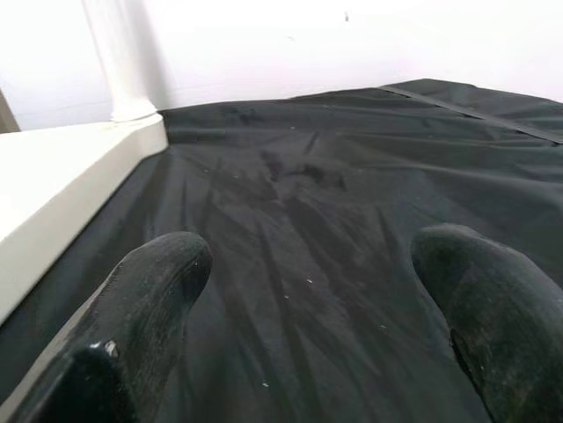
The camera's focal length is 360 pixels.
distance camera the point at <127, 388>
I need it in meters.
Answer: Its depth is about 0.062 meters.
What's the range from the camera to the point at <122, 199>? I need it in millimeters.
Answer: It's roughly 309 millimeters from the lens.
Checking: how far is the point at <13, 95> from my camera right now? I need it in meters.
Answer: Its depth is about 0.512 meters.
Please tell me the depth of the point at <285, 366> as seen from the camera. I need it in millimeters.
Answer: 155 millimeters or so.
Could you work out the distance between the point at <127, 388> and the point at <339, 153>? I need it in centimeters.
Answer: Around 31.8 centimeters, point to point.
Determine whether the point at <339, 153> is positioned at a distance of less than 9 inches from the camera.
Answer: Nope.
